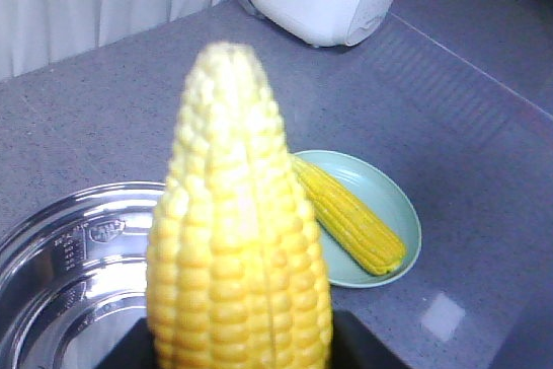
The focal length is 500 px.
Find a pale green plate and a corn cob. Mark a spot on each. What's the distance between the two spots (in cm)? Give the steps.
Pale green plate: pixel (363, 179), depth ~ 63.7 cm
Corn cob: pixel (347, 218), depth ~ 55.7 cm
Difference across the image ~ 6.1 cm
Depth difference = 63.7 - 55.7 = 8.0 cm
Total distance = sqrt(difference across the image**2 + depth difference**2) = sqrt(6.1**2 + 8.0**2) = 10.1 cm
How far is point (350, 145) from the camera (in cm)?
70.3
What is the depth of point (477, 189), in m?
0.711
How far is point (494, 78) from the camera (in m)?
0.903
